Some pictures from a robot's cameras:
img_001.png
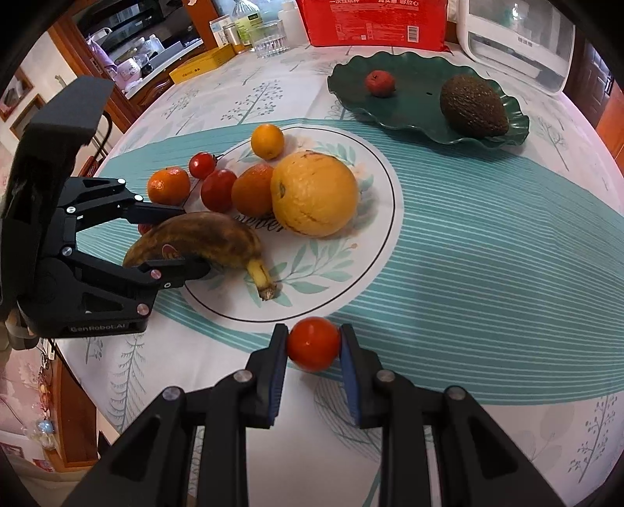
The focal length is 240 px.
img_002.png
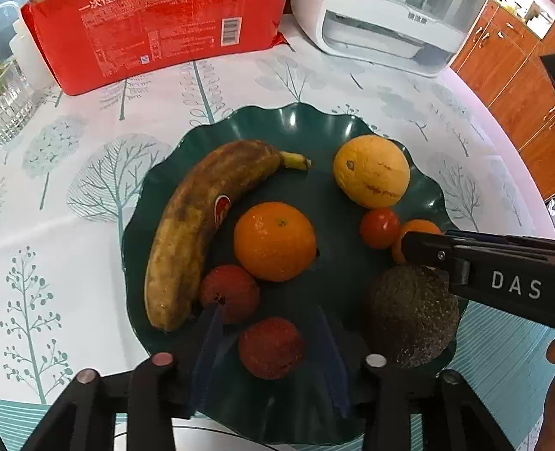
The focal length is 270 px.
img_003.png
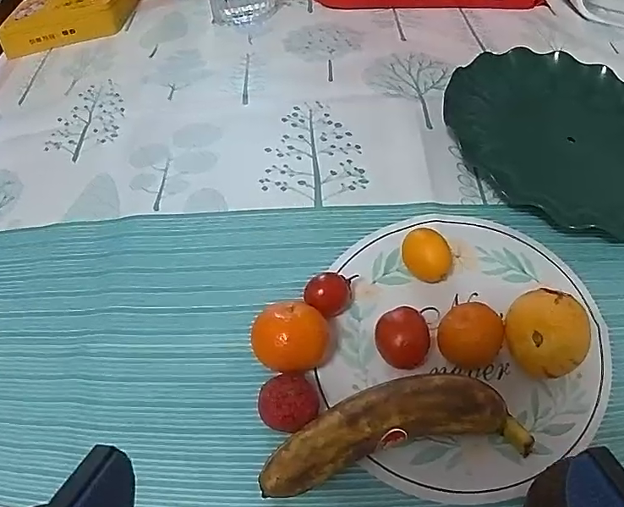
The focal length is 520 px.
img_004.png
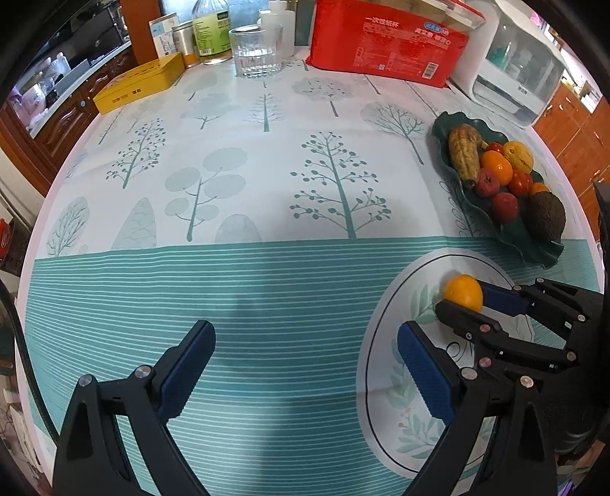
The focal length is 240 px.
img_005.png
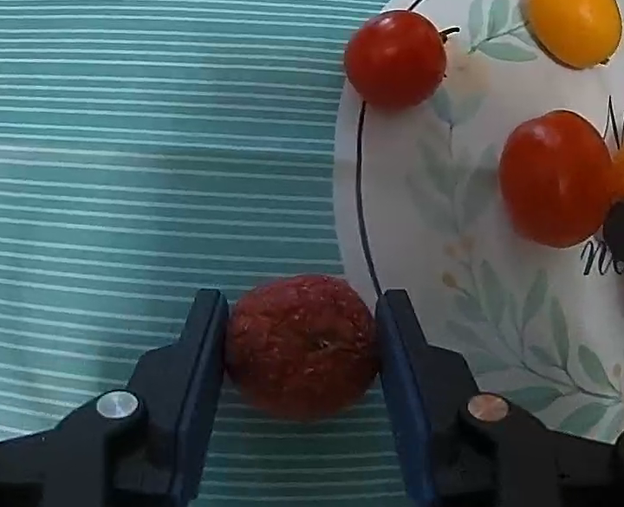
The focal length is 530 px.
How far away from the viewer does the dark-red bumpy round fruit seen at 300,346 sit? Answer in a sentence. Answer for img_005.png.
Looking through the camera, the dark-red bumpy round fruit seen at 300,346 is about 0.104 meters away.
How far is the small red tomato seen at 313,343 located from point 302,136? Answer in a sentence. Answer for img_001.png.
The estimated distance from point 302,136 to the small red tomato seen at 313,343 is 0.197 meters.
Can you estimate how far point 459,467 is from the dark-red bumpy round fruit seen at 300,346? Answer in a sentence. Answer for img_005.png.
The vector from the dark-red bumpy round fruit seen at 300,346 to point 459,467 has a length of 0.042 meters.
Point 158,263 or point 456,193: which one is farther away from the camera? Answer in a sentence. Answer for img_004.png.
Of the pair point 158,263 and point 456,193, the one farther out is point 456,193.
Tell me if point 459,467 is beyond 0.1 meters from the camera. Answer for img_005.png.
no
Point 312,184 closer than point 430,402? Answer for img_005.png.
no
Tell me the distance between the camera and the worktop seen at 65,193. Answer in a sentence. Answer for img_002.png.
The worktop seen at 65,193 appears at a camera distance of 0.170 meters.
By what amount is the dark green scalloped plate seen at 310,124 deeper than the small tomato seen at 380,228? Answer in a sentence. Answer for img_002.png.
The dark green scalloped plate seen at 310,124 is farther from the camera than the small tomato seen at 380,228 by 0.042 meters.
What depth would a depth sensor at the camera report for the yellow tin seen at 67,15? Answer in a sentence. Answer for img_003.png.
Judging by eye, the yellow tin seen at 67,15 is 0.564 meters from the camera.
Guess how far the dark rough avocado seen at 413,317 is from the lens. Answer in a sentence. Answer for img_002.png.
The depth of the dark rough avocado seen at 413,317 is 0.112 meters.
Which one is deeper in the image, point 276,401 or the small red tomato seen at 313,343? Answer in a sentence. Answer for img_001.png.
Of the small red tomato seen at 313,343 and point 276,401, the camera is farther from the small red tomato seen at 313,343.
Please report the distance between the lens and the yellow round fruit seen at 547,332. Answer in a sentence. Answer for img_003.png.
The yellow round fruit seen at 547,332 is at a depth of 0.267 meters.
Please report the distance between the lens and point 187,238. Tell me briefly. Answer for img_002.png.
Point 187,238 appears at a camera distance of 0.130 meters.
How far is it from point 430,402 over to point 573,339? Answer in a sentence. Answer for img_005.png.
The segment joining point 430,402 and point 573,339 has a length of 0.083 meters.
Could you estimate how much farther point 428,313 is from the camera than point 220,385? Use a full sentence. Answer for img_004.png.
The distance from the camera to point 428,313 minus the distance to point 220,385 comes out to 0.024 meters.
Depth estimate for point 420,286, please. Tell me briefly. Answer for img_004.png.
The depth at point 420,286 is 0.163 meters.
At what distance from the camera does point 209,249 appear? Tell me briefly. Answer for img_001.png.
The depth of point 209,249 is 0.148 meters.
